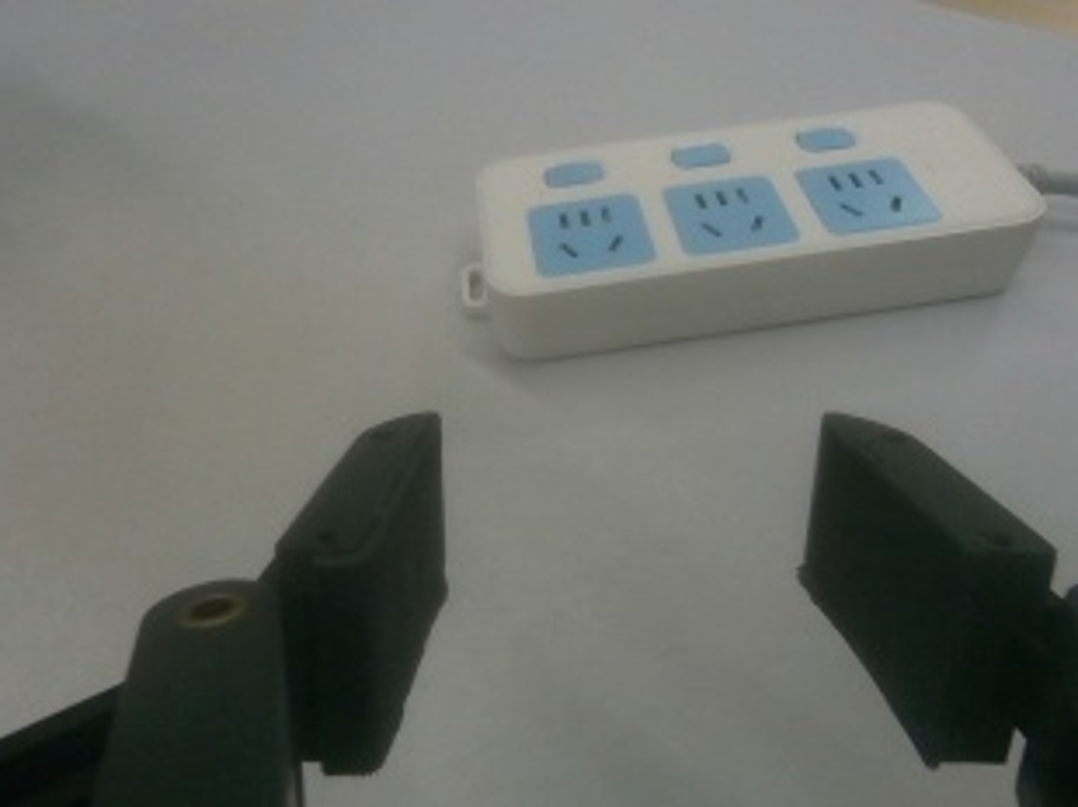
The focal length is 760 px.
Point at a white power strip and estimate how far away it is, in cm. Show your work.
Location: (704, 234)
Edge pixels: (473, 266), (1031, 184)
Size in the image = √((1031 - 473)² + (266 - 184)²) = 564 px
Actual size ≈ 16.8 cm
Distance from the camera = focal length · actual size / size in the image = 760 · 16.8 / 564 = 22.6 cm
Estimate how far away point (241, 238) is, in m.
0.285
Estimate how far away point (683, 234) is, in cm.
22.0
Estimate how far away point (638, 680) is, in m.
0.169
